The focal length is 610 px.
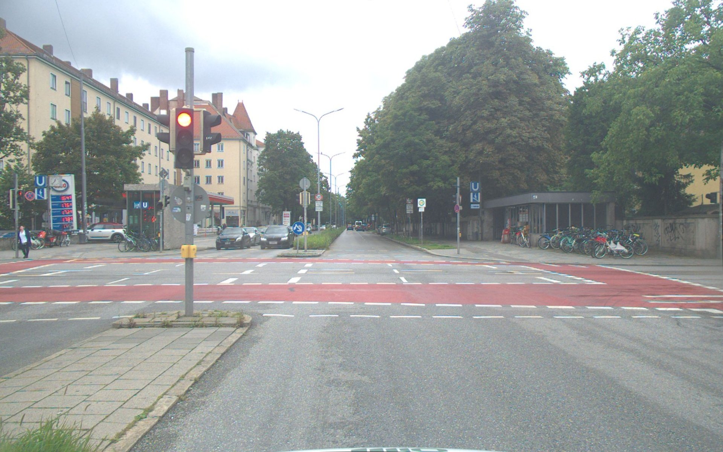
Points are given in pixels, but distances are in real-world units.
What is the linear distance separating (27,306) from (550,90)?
4335 cm

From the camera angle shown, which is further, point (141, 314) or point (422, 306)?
point (422, 306)

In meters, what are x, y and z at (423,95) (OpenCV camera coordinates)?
(4.69, -10.14, 50.97)

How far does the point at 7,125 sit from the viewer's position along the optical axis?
43.4 meters

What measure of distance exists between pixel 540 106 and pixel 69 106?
4710 centimetres

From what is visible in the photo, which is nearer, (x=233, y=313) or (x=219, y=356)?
(x=219, y=356)

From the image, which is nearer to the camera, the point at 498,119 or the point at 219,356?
the point at 219,356

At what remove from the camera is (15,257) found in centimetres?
2983

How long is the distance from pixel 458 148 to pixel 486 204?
4986 millimetres

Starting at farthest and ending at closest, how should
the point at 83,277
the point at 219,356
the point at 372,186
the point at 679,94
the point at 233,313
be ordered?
the point at 372,186
the point at 679,94
the point at 83,277
the point at 233,313
the point at 219,356

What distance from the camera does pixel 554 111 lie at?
4665 cm

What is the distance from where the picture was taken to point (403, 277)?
17.7m

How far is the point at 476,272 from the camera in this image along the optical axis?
19.6 meters

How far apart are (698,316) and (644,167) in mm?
21220

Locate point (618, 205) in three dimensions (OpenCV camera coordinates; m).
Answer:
(14.44, -0.95, 34.99)

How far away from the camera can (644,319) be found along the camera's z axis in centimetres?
1005

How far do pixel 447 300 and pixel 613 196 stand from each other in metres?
26.1

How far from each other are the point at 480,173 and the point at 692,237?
2066cm

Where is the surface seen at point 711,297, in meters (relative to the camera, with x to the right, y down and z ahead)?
(7.33, 1.53, 12.94)

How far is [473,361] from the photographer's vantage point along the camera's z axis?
22.6ft

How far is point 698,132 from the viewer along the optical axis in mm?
31848

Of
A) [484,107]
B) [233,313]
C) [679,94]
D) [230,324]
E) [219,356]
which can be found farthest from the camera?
[484,107]

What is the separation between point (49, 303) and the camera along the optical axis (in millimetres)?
12413
